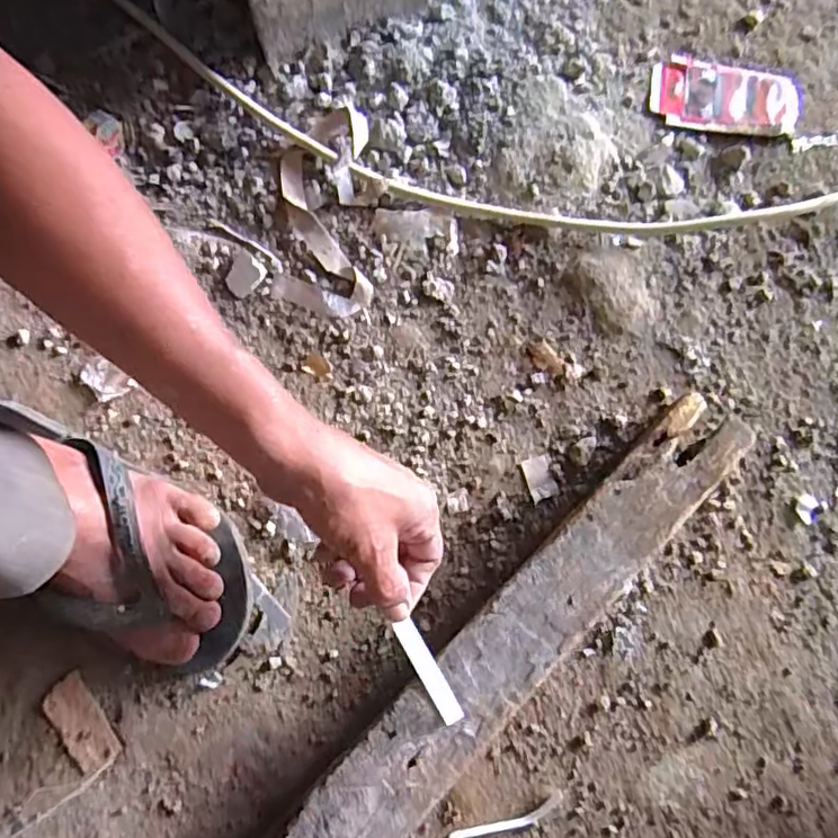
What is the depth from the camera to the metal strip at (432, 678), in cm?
40.9
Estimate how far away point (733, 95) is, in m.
0.549
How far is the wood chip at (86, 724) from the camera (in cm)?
45.1
